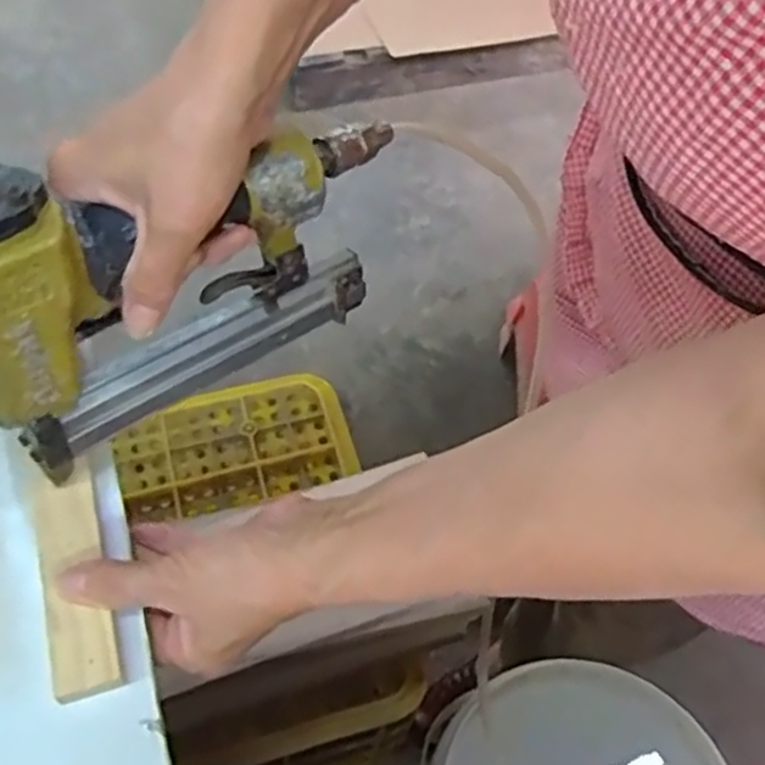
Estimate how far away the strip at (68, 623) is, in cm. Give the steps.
Edge pixels: (75, 461), (108, 689)
Real size ≈ 11.5 cm
Size in the image = √((108 − 75)² + (689 − 461)²) = 230 px
Focal length ≈ 790 px
Distance from the camera = focal length × real size ÷ size in the image = 790 × 11.5 ÷ 230 = 39.5 cm
